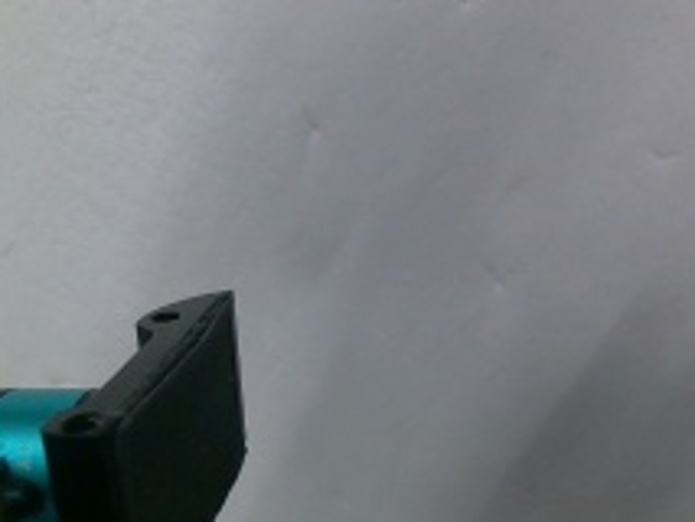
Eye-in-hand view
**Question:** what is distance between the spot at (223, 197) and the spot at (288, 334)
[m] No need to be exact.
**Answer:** 0.03m

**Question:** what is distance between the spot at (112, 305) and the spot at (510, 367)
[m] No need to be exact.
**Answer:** 0.09m

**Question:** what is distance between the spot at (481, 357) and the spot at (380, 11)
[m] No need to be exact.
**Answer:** 0.07m

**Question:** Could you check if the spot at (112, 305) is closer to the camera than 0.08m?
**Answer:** no

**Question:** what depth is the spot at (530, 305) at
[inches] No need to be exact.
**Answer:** 5in

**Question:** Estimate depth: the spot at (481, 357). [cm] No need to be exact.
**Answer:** 14cm

